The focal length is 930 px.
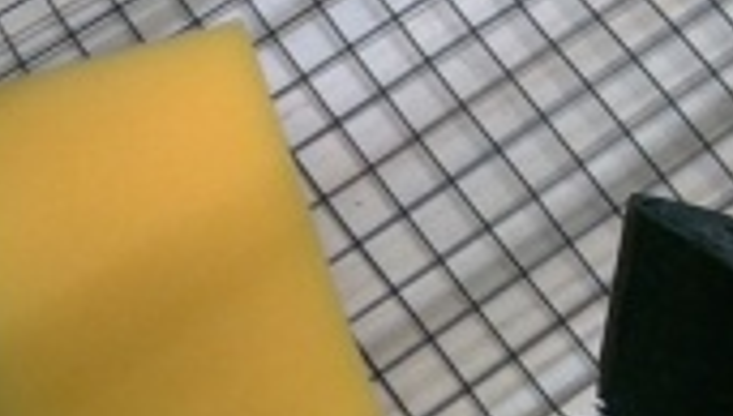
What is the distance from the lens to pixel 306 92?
0.217m

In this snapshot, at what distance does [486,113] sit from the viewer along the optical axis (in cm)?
22.3

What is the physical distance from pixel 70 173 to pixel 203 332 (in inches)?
1.53

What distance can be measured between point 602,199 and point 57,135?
12.3 centimetres

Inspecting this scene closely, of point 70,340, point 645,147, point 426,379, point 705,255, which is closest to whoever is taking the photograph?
point 705,255

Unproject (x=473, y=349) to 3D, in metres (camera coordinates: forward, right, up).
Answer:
(0.211, 0.022, -0.030)

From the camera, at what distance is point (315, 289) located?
0.172 m

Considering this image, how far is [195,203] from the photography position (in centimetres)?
17.1

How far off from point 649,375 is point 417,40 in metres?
0.141

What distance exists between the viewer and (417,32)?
0.737 ft

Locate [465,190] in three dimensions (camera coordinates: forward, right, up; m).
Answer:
(0.218, 0.021, 0.004)

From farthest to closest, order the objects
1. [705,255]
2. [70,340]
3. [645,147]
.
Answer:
[645,147] → [70,340] → [705,255]

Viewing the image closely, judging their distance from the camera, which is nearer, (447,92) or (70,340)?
(70,340)

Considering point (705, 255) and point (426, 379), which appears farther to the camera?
point (426, 379)

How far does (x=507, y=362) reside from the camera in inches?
8.29

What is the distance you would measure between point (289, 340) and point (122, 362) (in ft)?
0.098

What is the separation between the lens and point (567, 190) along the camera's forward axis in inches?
8.76

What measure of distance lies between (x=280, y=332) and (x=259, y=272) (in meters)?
0.012

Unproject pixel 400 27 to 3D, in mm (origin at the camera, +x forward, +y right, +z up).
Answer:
(224, 7, 42)

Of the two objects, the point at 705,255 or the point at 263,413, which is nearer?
the point at 705,255

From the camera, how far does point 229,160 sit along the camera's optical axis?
0.574 ft

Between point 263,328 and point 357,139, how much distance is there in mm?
64

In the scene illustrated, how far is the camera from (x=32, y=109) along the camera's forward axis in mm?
169
